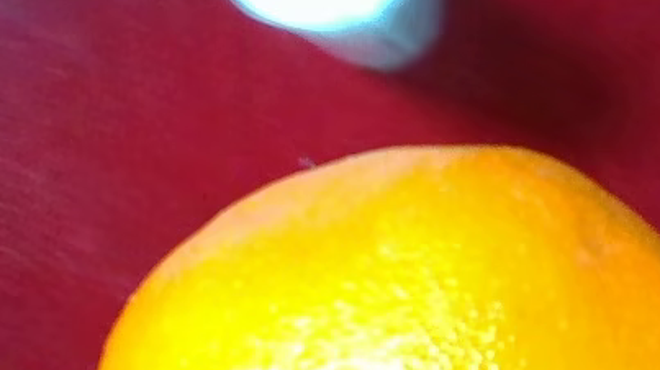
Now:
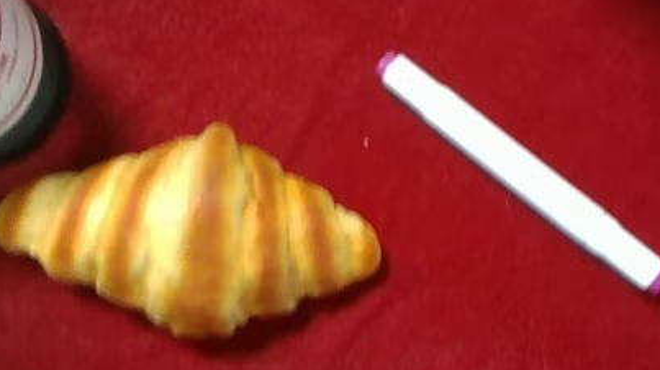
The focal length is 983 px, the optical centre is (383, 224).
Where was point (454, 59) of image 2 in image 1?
hidden
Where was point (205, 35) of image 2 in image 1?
[61, 359]
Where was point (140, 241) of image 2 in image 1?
out of view
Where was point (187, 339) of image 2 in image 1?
out of view
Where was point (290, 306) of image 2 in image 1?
out of view
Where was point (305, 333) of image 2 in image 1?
out of view
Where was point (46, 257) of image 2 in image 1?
out of view
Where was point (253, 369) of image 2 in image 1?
out of view
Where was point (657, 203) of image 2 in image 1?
out of view
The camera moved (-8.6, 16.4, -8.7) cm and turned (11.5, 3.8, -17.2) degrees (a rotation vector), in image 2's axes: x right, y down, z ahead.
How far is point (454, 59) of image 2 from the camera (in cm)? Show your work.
Same point in image 1: hidden, so can't triangulate
Estimated depth: about 43.6 cm
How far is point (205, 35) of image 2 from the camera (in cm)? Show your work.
Same point in image 1: (61, 359)
Lens distortion: small
With the camera's turn undone = (61, 359) rotated by (-11.5, -3.8, 17.2) degrees = (-85, 451)
Disparity in y = 451 - 35 = 416 px
Pixels from centre = 451 - 224 = 227 px
Depth = (focal length * move down - pixels from centre * move ahead) / disparity = (983 * 16.4 - 227 * (-8.7)) / 416 = (16121.2 - (-1974.9)) / 416 = 18096.1 / 416 = 43.5 cm
